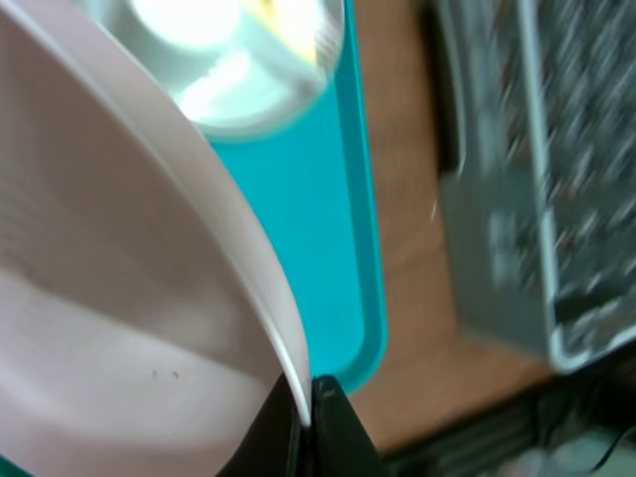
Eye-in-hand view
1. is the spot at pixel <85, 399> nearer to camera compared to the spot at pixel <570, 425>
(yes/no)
Yes.
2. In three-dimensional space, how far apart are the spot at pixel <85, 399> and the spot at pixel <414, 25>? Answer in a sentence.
The spot at pixel <85, 399> and the spot at pixel <414, 25> are 37 centimeters apart.
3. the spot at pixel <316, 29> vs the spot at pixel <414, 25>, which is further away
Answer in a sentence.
Between the spot at pixel <316, 29> and the spot at pixel <414, 25>, the more distant from the lens is the spot at pixel <414, 25>.
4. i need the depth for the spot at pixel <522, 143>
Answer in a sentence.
The z-distance from the camera to the spot at pixel <522, 143> is 32 centimeters.
